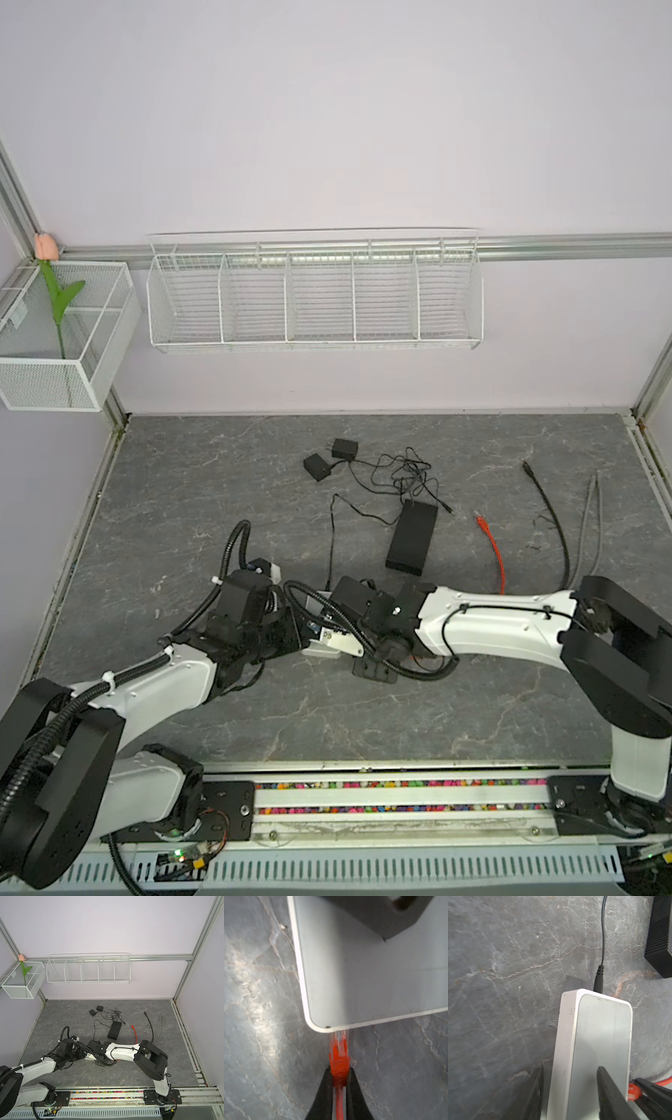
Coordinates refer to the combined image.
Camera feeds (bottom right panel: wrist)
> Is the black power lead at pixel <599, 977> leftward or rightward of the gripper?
I'd say right.
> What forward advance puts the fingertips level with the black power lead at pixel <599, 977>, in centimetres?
5.4 cm forward.
